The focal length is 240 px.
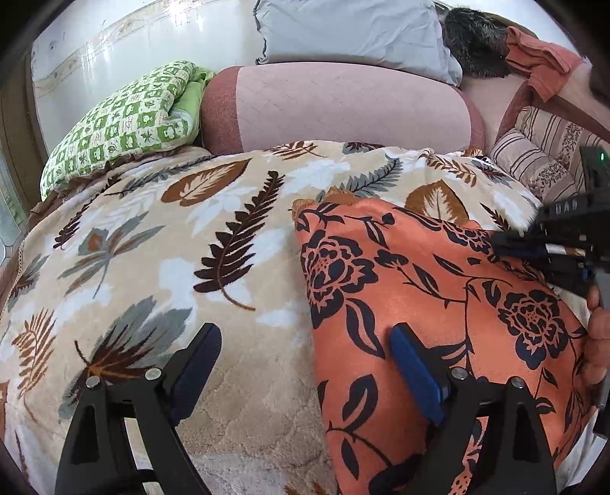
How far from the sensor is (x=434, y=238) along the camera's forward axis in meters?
0.182

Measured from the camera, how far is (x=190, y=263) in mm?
221

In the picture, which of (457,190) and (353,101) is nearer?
(457,190)

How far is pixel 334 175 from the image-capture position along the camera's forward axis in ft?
1.114

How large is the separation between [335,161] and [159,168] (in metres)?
0.342

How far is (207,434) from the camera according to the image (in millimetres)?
113

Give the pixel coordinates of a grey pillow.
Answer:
(351, 34)

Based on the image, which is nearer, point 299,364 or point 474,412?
point 474,412

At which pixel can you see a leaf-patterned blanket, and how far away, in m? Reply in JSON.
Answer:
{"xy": [160, 266], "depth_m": 0.217}

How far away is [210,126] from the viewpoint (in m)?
0.438

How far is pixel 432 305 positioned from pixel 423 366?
55 mm

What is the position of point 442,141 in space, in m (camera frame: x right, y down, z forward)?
(0.366, -0.321, 0.482)

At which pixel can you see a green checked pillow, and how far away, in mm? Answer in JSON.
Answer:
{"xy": [126, 122], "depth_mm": 308}

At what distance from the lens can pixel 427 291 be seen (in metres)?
0.128

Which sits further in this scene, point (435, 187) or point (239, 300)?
point (435, 187)

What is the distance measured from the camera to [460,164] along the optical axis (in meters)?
0.397

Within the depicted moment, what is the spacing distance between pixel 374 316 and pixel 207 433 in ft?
0.429

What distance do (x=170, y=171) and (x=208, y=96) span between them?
230 mm

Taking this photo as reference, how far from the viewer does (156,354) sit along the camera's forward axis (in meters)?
0.152

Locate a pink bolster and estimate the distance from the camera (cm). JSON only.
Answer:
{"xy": [343, 106], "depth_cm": 43.4}

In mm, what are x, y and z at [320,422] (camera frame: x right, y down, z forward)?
(11, 101, 123)
